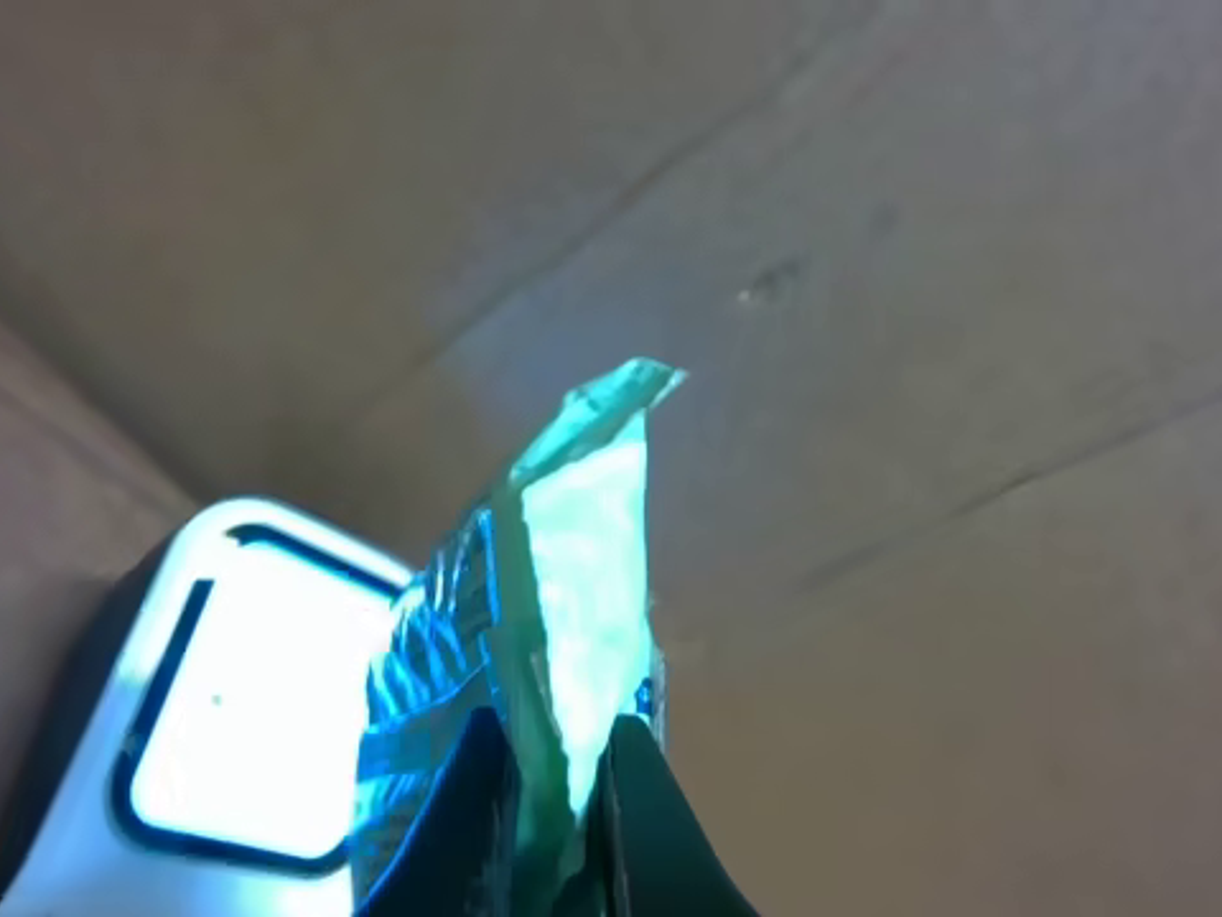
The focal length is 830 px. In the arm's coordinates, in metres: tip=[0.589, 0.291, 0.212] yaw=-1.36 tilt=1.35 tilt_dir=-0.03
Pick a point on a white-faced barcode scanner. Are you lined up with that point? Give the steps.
White-faced barcode scanner: pixel (238, 701)
Spot straight below the gripper: below the picture
Gap right in the picture ≈ 0.011 m
Gap up in the picture ≈ 0.066 m
Picture right, in the arm's axes = (cos(yaw), sin(yaw)) = (cos(-1.36), sin(-1.36)) = (0.209, -0.978)
Picture up, in the arm's axes = (-sin(yaw), cos(yaw)) = (0.978, 0.209)
Move = gap right × picture right + gap up × picture up = 0.011 × (0.209, -0.978) + 0.066 × (0.978, 0.209) = (0.067, 0.003) m
Target = tip + move = (0.589, 0.291) + (0.067, 0.003) = (0.656, 0.294) m
Length of the move = √(0.067² + 0.003²) = 0.067 m
Lined up (within 0.02 m)? 0.067 ≥ 0.02, so no
